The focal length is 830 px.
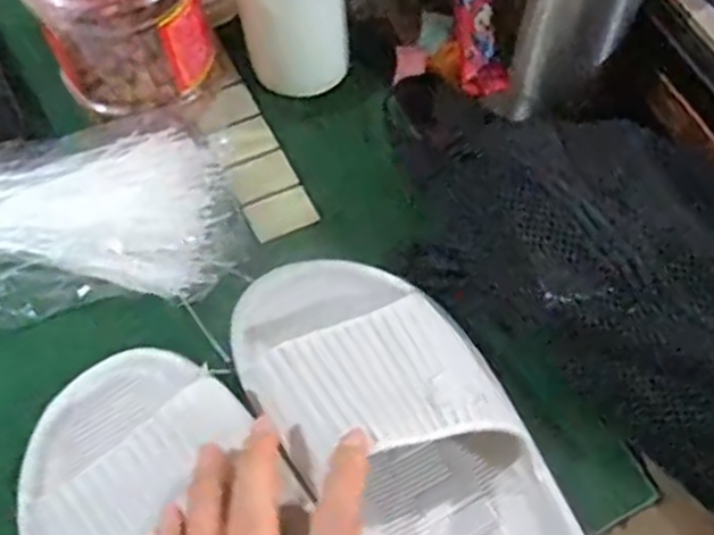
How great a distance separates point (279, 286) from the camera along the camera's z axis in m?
0.466

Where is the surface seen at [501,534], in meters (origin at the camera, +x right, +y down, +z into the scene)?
(0.070, 0.129, 0.392)

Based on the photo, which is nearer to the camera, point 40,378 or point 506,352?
point 506,352

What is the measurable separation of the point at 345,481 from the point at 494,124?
0.870 ft

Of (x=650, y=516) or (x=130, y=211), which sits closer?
(x=650, y=516)

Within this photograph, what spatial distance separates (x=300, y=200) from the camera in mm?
522

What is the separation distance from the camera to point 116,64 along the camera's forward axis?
0.524m

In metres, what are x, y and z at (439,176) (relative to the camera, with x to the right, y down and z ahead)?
(0.051, -0.056, 0.512)

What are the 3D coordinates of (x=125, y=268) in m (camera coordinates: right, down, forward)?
(-0.124, 0.001, 0.474)

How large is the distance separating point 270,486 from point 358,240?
0.192 metres

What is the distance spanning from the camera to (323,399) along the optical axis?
0.385 meters

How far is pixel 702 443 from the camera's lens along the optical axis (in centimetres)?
41.8

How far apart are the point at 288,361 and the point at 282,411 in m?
0.027

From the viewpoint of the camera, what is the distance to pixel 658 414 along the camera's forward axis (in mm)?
428

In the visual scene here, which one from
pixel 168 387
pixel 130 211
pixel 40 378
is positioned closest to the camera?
pixel 168 387

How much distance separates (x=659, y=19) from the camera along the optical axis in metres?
0.468

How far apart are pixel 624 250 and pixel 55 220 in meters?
0.318

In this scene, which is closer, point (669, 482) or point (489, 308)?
point (669, 482)

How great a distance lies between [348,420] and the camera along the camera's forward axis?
0.373 m

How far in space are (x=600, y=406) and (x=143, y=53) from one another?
0.342 meters

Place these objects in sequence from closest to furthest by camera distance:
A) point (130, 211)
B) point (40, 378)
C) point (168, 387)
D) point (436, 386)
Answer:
point (436, 386) → point (168, 387) → point (130, 211) → point (40, 378)

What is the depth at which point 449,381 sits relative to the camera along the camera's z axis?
39.7 cm

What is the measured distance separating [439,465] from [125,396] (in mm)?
161
